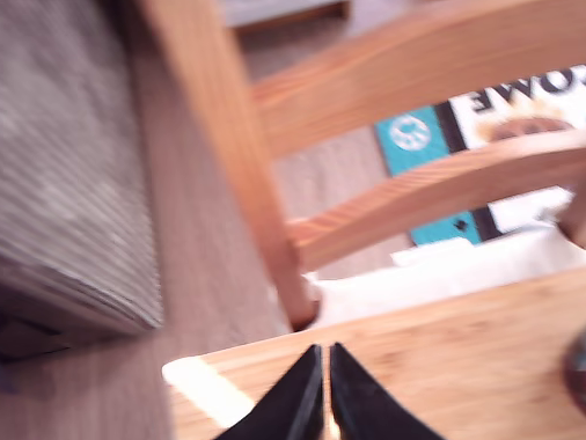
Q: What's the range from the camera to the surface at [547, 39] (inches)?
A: 13.5 in.
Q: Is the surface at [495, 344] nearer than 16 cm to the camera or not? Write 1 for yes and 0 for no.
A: 0
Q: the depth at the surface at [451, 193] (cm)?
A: 42.9 cm.
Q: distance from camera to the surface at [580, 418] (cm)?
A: 31.8 cm.
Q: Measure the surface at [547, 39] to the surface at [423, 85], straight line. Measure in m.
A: 0.085 m.
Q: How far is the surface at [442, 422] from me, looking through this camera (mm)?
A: 332 mm.
